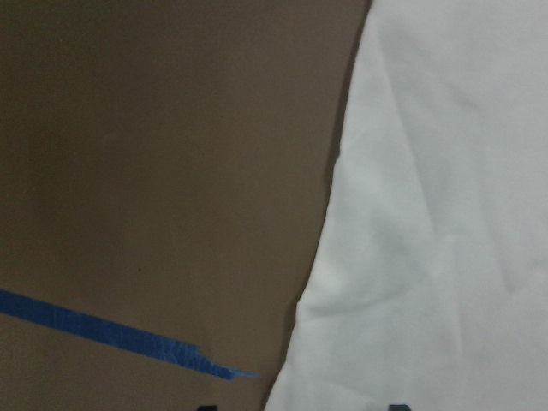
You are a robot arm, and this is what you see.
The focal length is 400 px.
How far would I have to move to get from the surface at <260, 47> to the surface at <485, 89> in a straight line? Reply in plain English.
Answer:
Going straight from the surface at <260, 47> to the surface at <485, 89> covers 8.4 centimeters.
Estimate depth: the surface at <124, 116>. Reply in plain English.
Answer:
The z-distance from the camera to the surface at <124, 116> is 15.7 centimeters.
Quick one: depth of the surface at <260, 47>? Reply in plain English.
Answer:
Measured from the camera, the surface at <260, 47> is 15.0 centimeters away.
Distance from camera to the surface at <521, 247>: does it exceed 20 centimeters?
Answer:
No
